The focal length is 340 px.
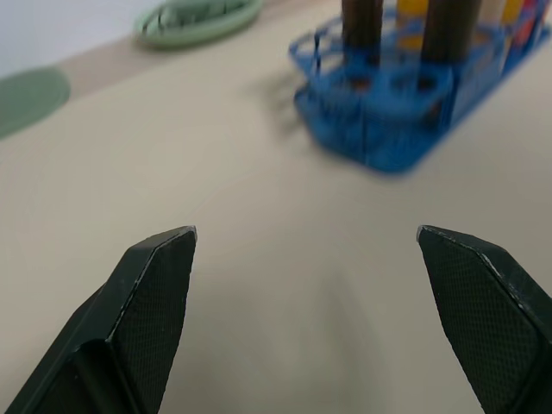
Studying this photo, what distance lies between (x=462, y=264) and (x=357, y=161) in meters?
0.152

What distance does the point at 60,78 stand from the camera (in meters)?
0.460

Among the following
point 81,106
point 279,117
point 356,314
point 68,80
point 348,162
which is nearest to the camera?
point 356,314

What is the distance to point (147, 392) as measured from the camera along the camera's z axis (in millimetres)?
66

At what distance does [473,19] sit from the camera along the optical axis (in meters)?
0.194

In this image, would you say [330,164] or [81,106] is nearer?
[330,164]

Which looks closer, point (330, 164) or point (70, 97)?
point (330, 164)

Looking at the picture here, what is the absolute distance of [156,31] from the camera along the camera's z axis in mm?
462

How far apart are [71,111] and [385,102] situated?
345 millimetres

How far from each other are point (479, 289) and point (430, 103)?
0.477 feet

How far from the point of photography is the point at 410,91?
19.8 cm

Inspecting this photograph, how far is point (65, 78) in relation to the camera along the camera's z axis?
457 mm

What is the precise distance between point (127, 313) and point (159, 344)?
1.5 centimetres

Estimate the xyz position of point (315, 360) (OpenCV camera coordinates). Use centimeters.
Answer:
(1.6, 5.9, 13.2)

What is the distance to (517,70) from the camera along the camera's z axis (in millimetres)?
268

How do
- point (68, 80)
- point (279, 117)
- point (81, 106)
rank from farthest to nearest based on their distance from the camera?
point (68, 80) > point (81, 106) > point (279, 117)

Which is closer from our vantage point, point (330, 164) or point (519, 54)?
point (330, 164)

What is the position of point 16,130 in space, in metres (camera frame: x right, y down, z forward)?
(-0.280, -0.083, 0.368)

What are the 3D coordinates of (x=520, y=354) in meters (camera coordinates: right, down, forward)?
(0.045, 0.027, 0.061)

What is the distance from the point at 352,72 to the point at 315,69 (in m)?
0.028

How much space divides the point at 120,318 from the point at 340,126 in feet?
0.654

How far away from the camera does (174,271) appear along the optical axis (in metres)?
0.084

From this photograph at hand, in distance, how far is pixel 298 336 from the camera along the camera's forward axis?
0.459ft
